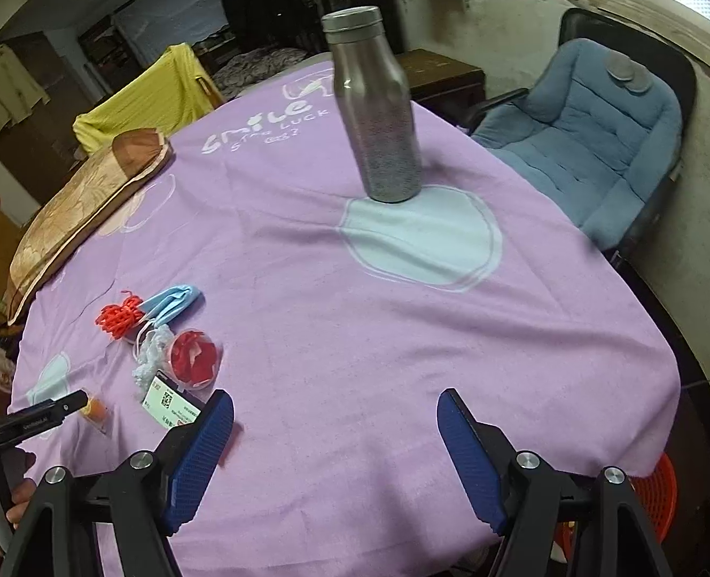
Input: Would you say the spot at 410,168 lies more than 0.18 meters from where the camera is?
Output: Yes.
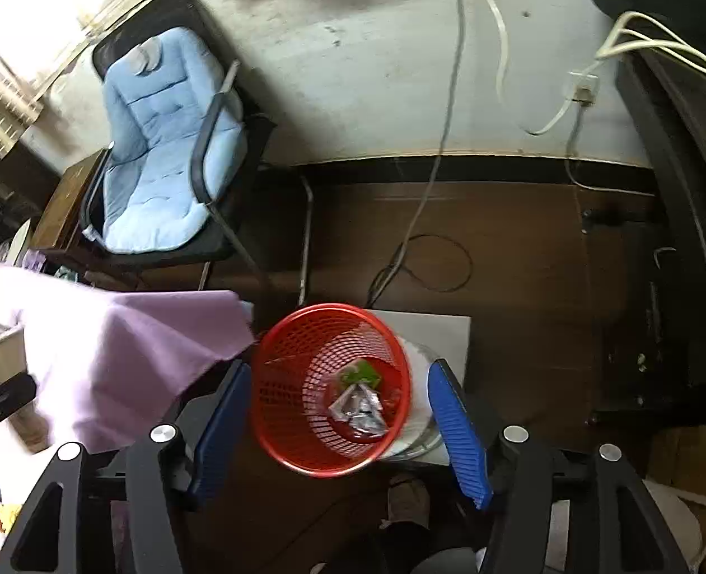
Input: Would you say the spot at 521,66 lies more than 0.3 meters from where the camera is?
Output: Yes.
